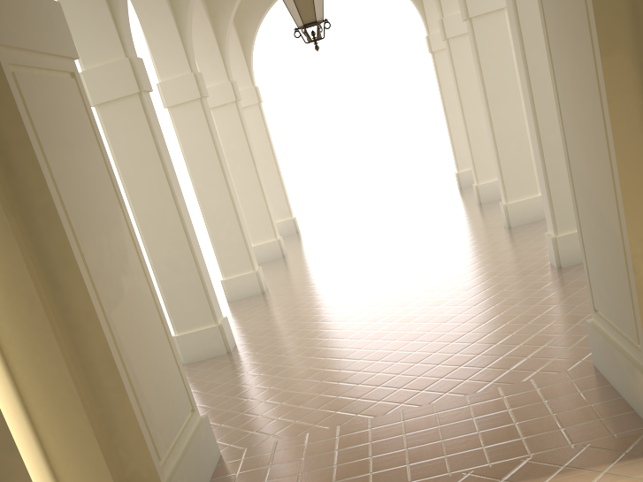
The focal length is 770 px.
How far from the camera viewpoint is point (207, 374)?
10001mm

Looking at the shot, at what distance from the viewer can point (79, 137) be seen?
6.13 m

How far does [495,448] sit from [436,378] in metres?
1.87

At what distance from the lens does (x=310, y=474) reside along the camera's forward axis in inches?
240

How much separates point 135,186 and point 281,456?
5137 mm

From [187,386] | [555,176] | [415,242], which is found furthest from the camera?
[415,242]

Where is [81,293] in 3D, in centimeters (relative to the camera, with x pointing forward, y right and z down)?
(539, -165, 36)

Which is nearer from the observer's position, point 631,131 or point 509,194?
point 631,131

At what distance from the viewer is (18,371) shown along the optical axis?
5.41 meters

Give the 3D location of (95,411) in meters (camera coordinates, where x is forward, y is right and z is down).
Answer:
(5.53, -1.64, 1.23)

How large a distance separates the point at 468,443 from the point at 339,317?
210 inches

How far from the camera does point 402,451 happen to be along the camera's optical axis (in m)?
6.04

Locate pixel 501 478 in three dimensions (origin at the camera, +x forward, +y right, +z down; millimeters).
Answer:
(5168, 1250, 1632)

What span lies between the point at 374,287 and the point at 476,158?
656cm

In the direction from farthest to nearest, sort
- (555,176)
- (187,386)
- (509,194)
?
1. (509,194)
2. (555,176)
3. (187,386)

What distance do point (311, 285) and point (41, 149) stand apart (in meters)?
8.89

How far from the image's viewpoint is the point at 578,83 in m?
5.59

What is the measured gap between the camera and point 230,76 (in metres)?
17.9

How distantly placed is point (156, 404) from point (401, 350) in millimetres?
3511

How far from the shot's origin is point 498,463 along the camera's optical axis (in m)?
5.39

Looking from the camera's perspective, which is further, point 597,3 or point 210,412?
point 210,412

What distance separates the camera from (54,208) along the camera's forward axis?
17.4 feet

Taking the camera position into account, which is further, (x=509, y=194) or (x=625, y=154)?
(x=509, y=194)
